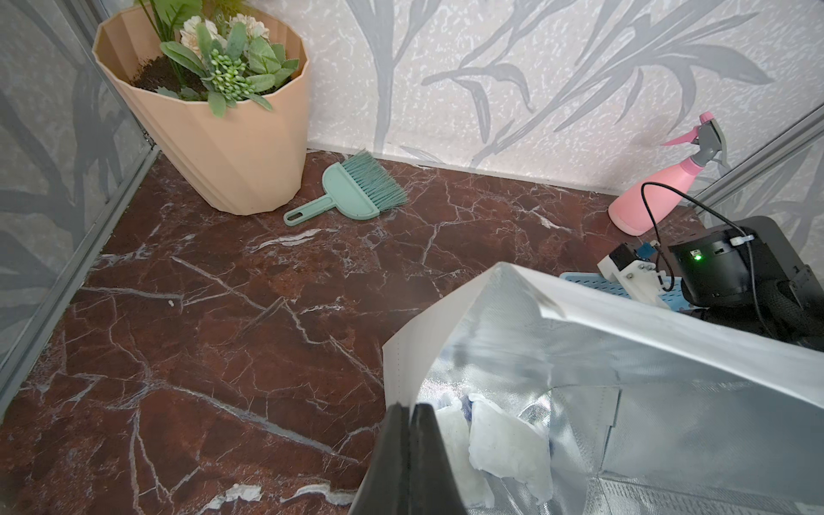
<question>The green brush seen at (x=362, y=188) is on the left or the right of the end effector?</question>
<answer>left</answer>
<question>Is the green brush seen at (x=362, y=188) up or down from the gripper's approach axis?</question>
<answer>down</answer>
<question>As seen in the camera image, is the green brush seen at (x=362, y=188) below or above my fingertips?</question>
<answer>above</answer>
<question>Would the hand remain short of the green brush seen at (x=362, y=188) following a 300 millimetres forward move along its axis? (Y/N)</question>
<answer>Y</answer>
